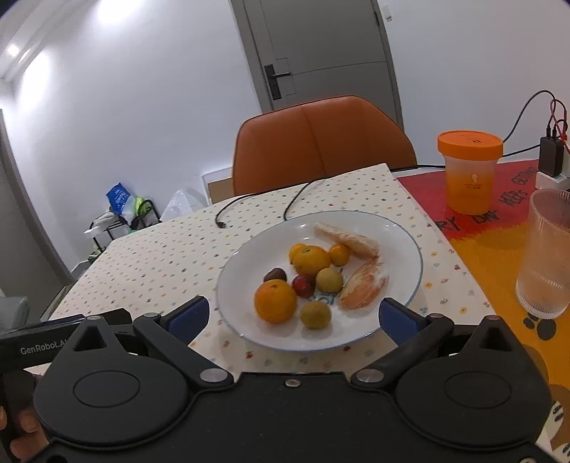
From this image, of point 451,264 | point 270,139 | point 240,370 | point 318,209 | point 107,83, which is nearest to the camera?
point 240,370

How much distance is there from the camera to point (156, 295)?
13.21 inches

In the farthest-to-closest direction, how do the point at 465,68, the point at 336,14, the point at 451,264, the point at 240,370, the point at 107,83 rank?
the point at 107,83 > the point at 336,14 > the point at 465,68 > the point at 451,264 > the point at 240,370

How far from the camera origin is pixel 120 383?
0.045 metres

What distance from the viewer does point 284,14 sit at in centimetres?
117.5

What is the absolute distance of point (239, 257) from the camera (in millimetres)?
301

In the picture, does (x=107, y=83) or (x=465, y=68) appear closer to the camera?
(x=465, y=68)

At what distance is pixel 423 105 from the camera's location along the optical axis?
1170mm

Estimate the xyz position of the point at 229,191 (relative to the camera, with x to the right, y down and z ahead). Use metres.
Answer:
(-0.414, -0.291, 1.706)

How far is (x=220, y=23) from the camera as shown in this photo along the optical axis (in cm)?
119.7

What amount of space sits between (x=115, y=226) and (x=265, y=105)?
1471 mm

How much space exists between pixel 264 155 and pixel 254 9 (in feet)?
4.277

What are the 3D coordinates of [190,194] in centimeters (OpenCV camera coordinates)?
(-72.3, -29.0, 177.6)

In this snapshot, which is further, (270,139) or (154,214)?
(154,214)

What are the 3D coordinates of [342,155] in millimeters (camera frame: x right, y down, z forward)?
(129, -207, 659)

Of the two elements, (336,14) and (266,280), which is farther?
(336,14)

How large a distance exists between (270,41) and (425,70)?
896mm

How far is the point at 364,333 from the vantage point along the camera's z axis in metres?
0.177

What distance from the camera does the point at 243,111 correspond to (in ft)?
4.946

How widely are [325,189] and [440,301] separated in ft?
1.016

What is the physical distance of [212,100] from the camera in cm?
146.3

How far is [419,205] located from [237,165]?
1.305 feet

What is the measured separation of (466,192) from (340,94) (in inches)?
54.91
